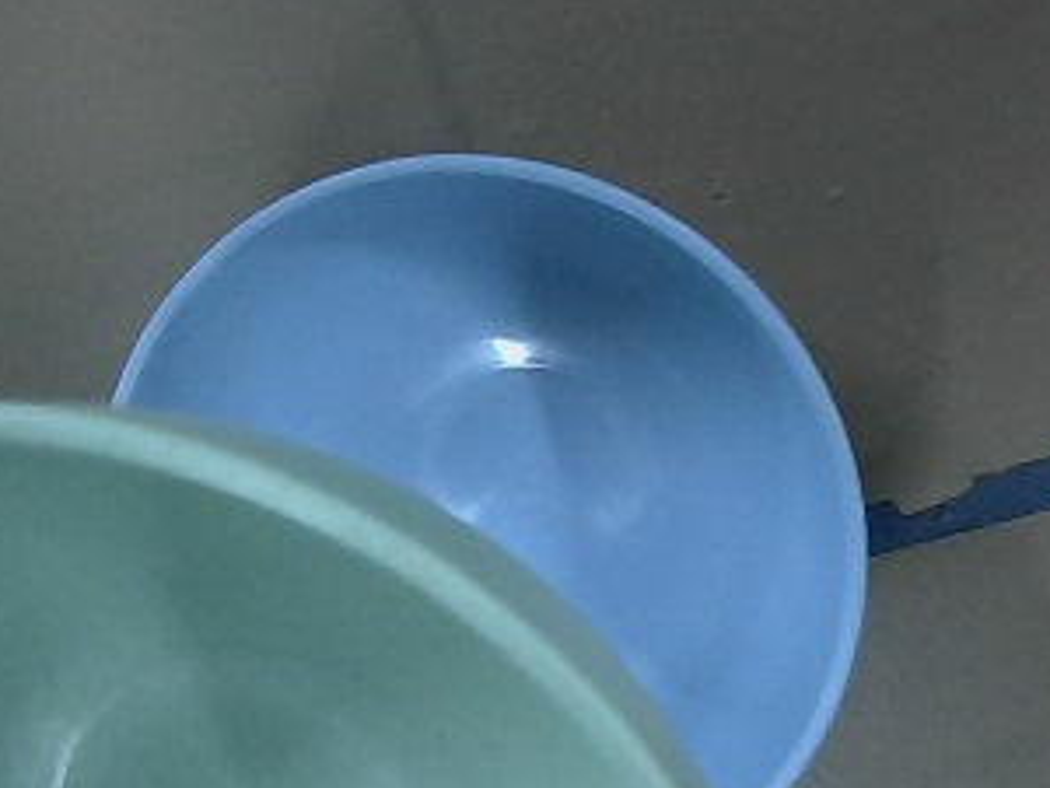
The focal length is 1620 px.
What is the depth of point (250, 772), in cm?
19.7
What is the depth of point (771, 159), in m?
0.307
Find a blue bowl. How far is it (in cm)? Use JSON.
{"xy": [502, 337], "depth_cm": 30.7}
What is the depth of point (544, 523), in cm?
31.6
